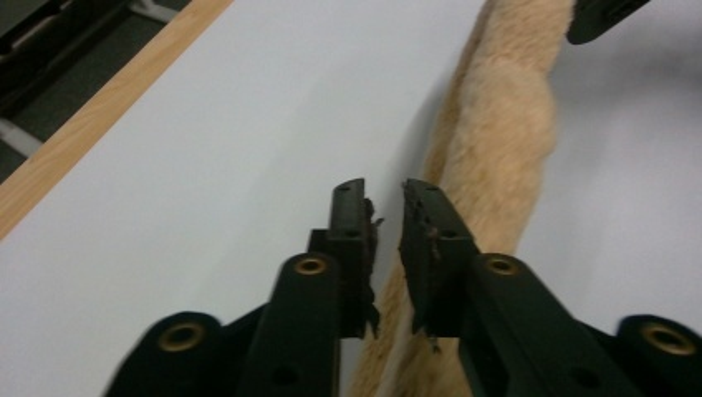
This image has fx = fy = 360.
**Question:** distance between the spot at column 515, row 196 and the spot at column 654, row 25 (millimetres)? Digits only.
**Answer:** 303

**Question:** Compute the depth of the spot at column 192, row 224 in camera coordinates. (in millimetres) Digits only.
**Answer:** 277

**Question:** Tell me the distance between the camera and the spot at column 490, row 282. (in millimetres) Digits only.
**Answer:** 67

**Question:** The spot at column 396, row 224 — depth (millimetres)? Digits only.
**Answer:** 249

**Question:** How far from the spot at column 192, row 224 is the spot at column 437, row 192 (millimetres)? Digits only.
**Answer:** 229

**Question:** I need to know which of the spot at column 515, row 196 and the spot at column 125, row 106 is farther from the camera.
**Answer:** spot at column 125, row 106

